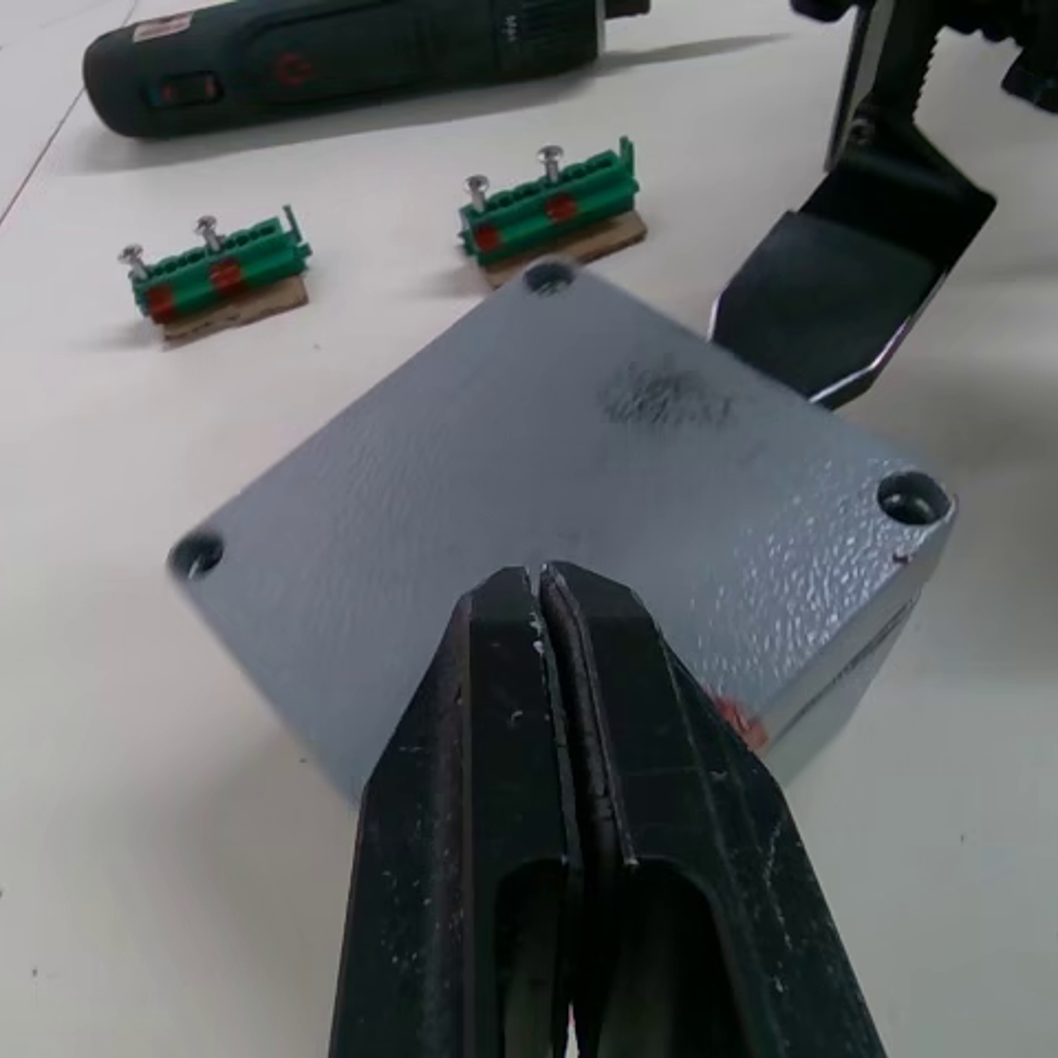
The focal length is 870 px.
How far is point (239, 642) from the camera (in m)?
0.12
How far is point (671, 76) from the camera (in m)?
0.27
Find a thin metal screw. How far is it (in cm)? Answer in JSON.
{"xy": [131, 254], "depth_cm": 22.8}
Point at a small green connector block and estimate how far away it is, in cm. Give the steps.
Pixel: (596, 188)
Edge pixels: (464, 244), (634, 170)
Size in pixels = √((634 - 464)² + (244 - 170)²) = 185 px
Physical size ≈ 4.8 cm
Distance from the camera = focal length · physical size / size in pixels = 870 · 4.8 / 185 = 22.6 cm
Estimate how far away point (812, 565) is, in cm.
10.5
